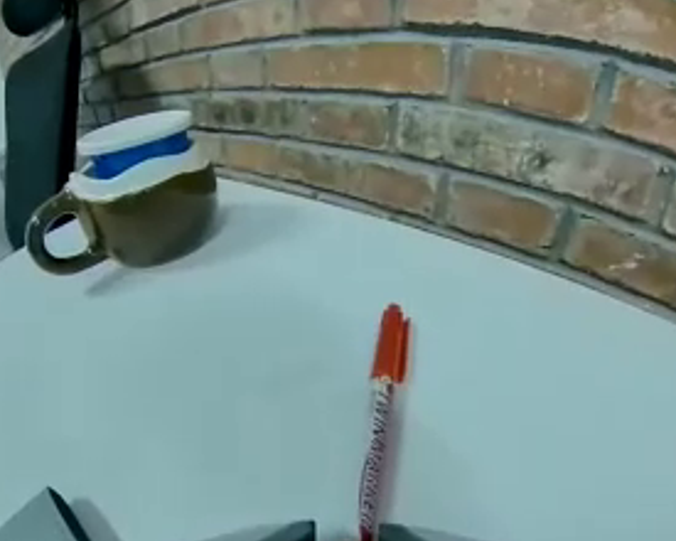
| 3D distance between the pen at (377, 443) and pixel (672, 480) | 12 centimeters. |
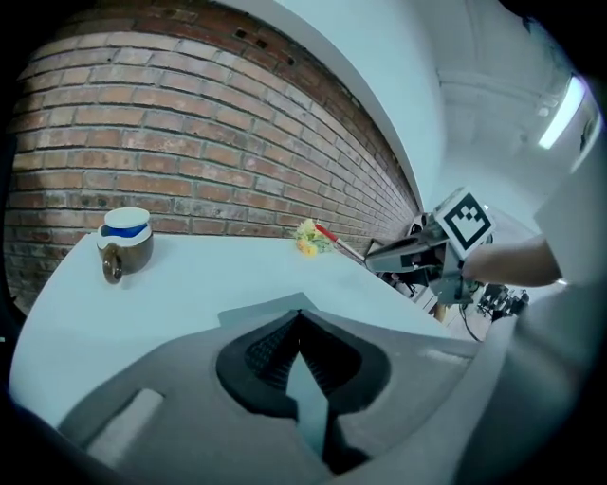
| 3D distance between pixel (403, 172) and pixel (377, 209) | 52 centimeters. |
